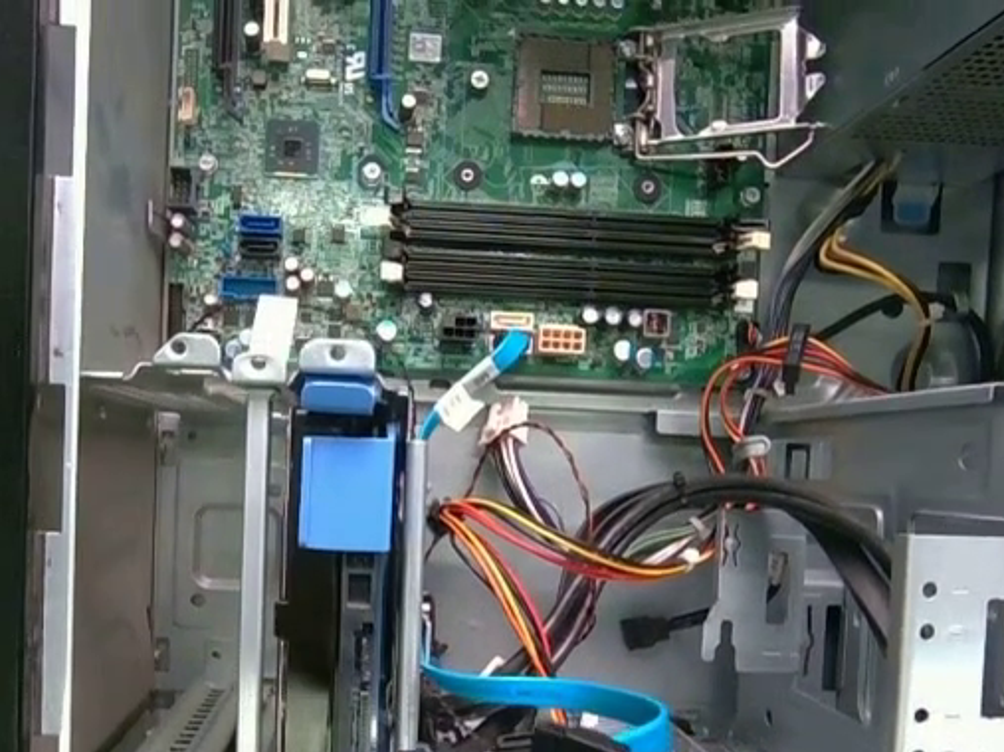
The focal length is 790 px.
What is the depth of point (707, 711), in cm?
34.6
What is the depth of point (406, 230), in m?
0.310
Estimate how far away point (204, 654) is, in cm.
33.4
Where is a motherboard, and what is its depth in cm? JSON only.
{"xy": [410, 167], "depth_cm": 31.8}
